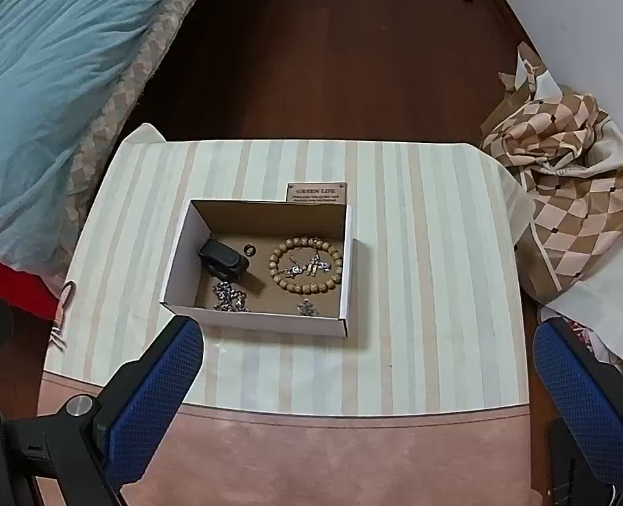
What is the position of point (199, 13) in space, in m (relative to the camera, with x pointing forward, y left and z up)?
(1.529, 0.548, 1.057)

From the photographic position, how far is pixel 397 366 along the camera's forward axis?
0.388 meters

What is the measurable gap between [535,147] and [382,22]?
94.6 cm

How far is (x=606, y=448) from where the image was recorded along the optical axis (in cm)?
6.2

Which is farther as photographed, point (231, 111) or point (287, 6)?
point (287, 6)

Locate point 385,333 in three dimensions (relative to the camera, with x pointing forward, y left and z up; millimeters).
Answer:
(405, -75, -84)

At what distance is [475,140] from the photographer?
1051mm

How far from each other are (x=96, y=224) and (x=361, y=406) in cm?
42.3

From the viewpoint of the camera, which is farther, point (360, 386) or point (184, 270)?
point (184, 270)

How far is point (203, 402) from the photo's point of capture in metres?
0.394

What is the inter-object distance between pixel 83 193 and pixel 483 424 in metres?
0.668

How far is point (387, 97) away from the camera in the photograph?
115.8 centimetres

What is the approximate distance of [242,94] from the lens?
123.6 centimetres

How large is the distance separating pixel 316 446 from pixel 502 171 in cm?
41.7

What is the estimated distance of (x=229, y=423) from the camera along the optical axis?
0.382 m

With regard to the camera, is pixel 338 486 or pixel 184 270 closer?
pixel 338 486

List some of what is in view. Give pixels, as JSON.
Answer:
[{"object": "bracelet", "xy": [306, 265]}, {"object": "small dark ring", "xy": [249, 249]}]

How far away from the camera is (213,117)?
1199mm
